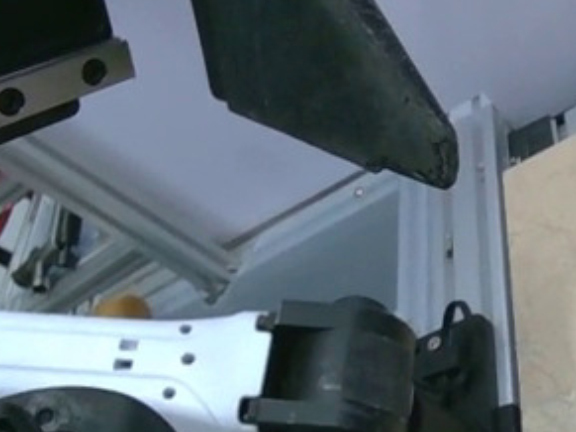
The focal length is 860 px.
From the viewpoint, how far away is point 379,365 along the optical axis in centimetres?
36.4

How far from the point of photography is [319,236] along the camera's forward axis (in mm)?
643

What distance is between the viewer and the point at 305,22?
16.5cm

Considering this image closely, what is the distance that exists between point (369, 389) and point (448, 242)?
198 mm

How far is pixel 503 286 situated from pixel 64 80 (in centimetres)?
35.0

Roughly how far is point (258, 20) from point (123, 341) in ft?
0.785

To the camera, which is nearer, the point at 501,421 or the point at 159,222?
the point at 501,421

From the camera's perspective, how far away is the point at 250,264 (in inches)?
27.24

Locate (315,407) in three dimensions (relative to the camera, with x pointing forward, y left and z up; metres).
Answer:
(0.351, -0.011, -0.077)

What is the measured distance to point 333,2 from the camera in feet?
0.523

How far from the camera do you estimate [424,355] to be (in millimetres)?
483

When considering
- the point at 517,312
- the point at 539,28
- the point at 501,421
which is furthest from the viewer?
the point at 539,28

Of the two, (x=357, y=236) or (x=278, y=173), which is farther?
(x=278, y=173)

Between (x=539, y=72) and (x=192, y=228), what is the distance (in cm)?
29.0

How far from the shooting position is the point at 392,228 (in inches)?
23.05

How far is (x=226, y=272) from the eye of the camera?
0.692 meters

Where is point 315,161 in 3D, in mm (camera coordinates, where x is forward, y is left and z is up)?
(649, -23, 39)

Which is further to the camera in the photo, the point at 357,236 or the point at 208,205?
the point at 208,205

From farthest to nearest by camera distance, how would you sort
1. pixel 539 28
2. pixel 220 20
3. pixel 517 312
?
pixel 539 28 > pixel 517 312 > pixel 220 20

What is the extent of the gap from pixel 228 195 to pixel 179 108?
0.074 metres

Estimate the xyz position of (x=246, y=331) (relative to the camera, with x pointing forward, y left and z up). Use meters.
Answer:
(0.383, 0.017, -0.050)

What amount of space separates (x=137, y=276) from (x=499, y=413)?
1.174 ft

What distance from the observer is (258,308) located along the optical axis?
25.75 inches
